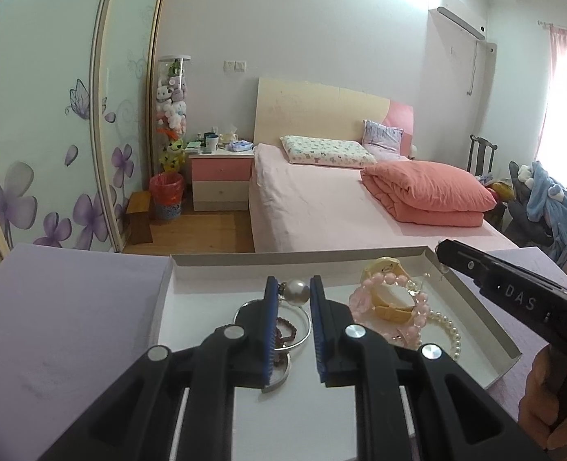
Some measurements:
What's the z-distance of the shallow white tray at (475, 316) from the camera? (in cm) Approx. 21.5 centimeters
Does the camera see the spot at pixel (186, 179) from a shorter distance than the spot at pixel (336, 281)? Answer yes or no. No
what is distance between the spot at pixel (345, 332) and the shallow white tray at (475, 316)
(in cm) Approx. 25.6 centimeters
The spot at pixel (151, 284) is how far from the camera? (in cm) Approx. 24.4 centimeters
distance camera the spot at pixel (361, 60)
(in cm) Approx. 175.4 centimeters
